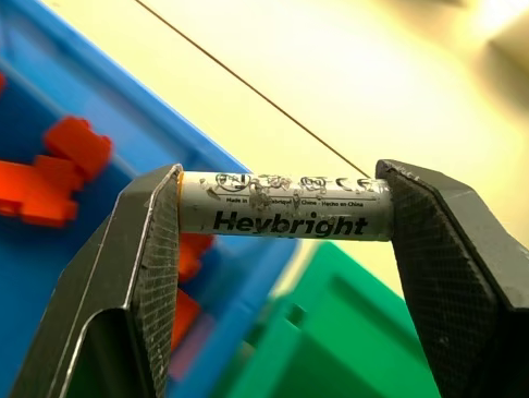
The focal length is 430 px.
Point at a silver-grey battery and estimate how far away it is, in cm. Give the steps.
Location: (282, 207)
Edges: (179, 202), (390, 210)
Span in the image = sqrt((390 - 179)**2 + (210 - 202)**2) = 211 px
Actual span ~ 4.6 cm
Depth = focal length * actual span / span in the image = 430 * 4.6 / 211 = 9.4 cm
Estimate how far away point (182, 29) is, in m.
0.308
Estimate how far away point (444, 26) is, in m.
0.405
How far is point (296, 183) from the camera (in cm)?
9.6
